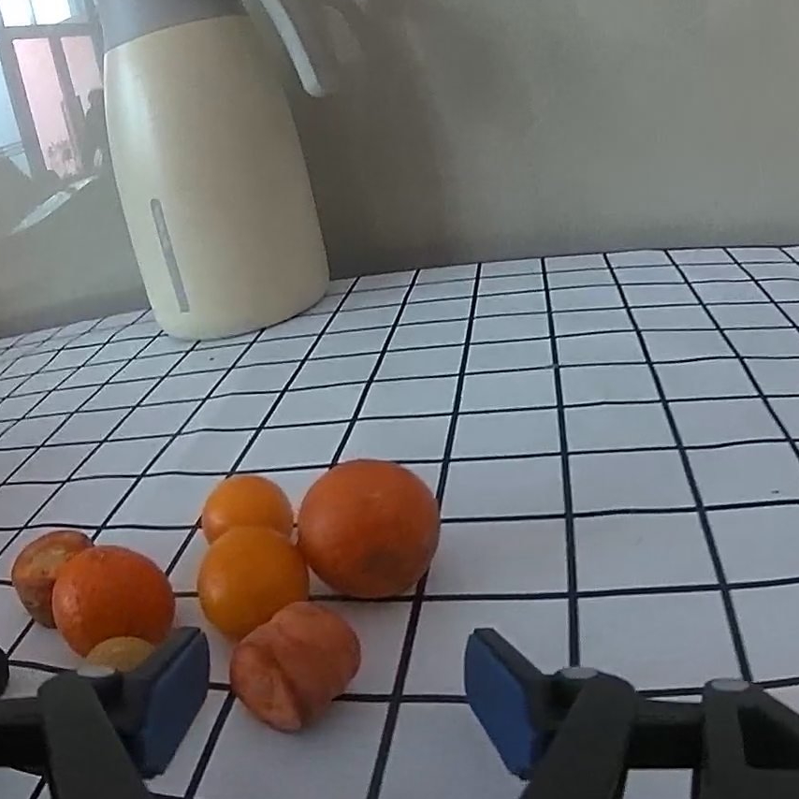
(1) Keeping the reddish-orange fruit at [367, 520] visible while masking the cream thermos jug at [206, 157], from which side of the image should a card slide in: right or left? Format: JSON
Solution: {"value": "left"}
(2) If the reddish-orange fruit at [367, 520] and the cream thermos jug at [206, 157] were both pushed rightward across the camera's view, which of the cream thermos jug at [206, 157] or the reddish-orange fruit at [367, 520] would be in the lead? Format: JSON
Solution: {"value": "the reddish-orange fruit"}
(3) Photographed from the same distance, which would take up fewer pixels in the image, the reddish-orange fruit at [367, 520] or the cream thermos jug at [206, 157]? Format: JSON
Solution: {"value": "the reddish-orange fruit"}
(4) Assuming the cream thermos jug at [206, 157] and the bright orange at [253, 571] were identical in real size, which would cover fewer pixels, the bright orange at [253, 571] or the cream thermos jug at [206, 157]? Format: JSON
Solution: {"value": "the cream thermos jug"}
(5) Suppose the bright orange at [253, 571] gets bumped rightward in the photo. Does that move it toward the centre? Format: JSON
Solution: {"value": "yes"}
(6) Suppose a camera move to centre the bright orange at [253, 571] is too large. Which side of centre will the bright orange at [253, 571] end up on, right or left? Format: JSON
Solution: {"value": "right"}
